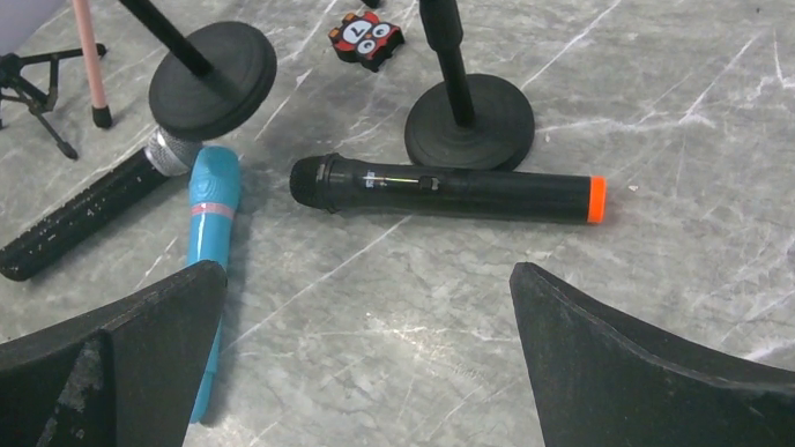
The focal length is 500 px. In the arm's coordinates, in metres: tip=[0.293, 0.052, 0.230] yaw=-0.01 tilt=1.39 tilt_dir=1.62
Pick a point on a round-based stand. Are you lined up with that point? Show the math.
Round-based stand: pixel (488, 146)
Where the gripper would land, going straight down: (472, 394)
Offset right in the picture: about 0.031 m
Offset up in the picture: about 0.184 m
Picture right, in the arm's axes = (cos(yaw), sin(yaw)) = (cos(-0.01), sin(-0.01)) = (1.000, -0.010)
Picture up, in the arm's axes = (-sin(yaw), cos(yaw)) = (0.010, 1.000)
Move = offset right * picture right + offset up * picture up = 0.031 * (1.000, -0.010) + 0.184 * (0.010, 1.000) = (0.033, 0.184) m
Target = tip + move = (0.293, 0.052) + (0.033, 0.184) = (0.326, 0.236) m
Length of the move = sqrt(0.033^2 + 0.184^2) = 0.187 m
Lined up (within 0.02 m)? 0.187 >= 0.02, so no
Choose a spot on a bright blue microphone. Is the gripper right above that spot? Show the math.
Bright blue microphone: pixel (216, 174)
Where the gripper would land, going straight down: (472, 394)
Offset right in the picture: about -0.204 m
Offset up in the picture: about 0.187 m
Picture right, in the arm's axes = (cos(yaw), sin(yaw)) = (cos(-0.01), sin(-0.01)) = (1.000, -0.010)
Picture up, in the arm's axes = (-sin(yaw), cos(yaw)) = (0.010, 1.000)
Move = offset right * picture right + offset up * picture up = -0.204 * (1.000, -0.010) + 0.187 * (0.010, 1.000) = (-0.202, 0.189) m
Target = tip + move = (0.293, 0.052) + (-0.202, 0.189) = (0.091, 0.241) m
Length of the move = sqrt((-0.202)^2 + 0.189^2) = 0.277 m
Lined up (within 0.02 m)? 0.277 >= 0.02, so no
